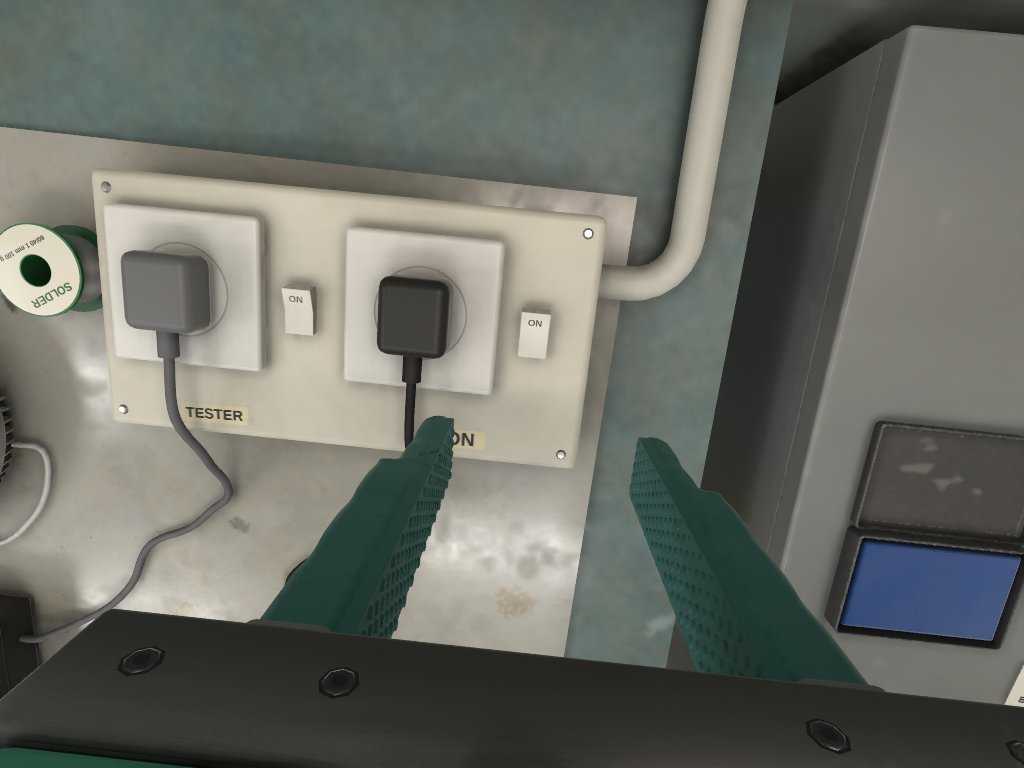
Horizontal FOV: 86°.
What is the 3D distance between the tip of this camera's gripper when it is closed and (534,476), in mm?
166

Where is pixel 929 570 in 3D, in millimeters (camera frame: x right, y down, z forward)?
(268, 120, 350)

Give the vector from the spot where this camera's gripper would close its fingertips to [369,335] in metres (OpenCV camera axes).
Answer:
(-0.089, -0.054, 0.092)

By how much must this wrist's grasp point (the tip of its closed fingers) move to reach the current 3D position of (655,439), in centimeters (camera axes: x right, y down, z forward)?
(4.1, -0.7, -0.7)

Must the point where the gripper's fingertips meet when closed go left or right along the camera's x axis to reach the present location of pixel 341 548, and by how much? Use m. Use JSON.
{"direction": "left", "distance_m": 0.047}

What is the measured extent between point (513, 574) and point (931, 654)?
11.65 inches

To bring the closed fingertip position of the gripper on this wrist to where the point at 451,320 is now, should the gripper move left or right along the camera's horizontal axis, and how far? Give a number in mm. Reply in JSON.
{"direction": "left", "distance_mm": 43}

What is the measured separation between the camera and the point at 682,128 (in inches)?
12.48

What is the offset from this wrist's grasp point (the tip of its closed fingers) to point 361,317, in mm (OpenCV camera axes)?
(-93, -63, 90)

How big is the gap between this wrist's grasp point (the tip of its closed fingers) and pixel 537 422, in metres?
0.110

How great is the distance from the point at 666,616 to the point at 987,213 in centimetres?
32.0

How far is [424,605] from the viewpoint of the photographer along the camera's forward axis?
0.396 meters

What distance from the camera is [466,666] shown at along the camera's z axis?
0.070 m

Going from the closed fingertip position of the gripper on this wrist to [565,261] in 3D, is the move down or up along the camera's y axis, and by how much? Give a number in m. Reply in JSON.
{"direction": "up", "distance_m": 0.093}

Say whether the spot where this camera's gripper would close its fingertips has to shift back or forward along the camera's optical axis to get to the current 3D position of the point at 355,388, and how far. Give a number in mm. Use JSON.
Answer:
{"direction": "forward", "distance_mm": 109}

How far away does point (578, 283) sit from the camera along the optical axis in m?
0.296

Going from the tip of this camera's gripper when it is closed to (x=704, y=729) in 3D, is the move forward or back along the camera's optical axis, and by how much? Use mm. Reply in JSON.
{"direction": "back", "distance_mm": 142}

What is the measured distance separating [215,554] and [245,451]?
85 mm

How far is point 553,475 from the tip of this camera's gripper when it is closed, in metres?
0.166

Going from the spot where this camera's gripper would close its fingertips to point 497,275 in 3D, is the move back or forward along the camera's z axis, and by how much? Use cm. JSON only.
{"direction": "forward", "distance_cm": 8.2}
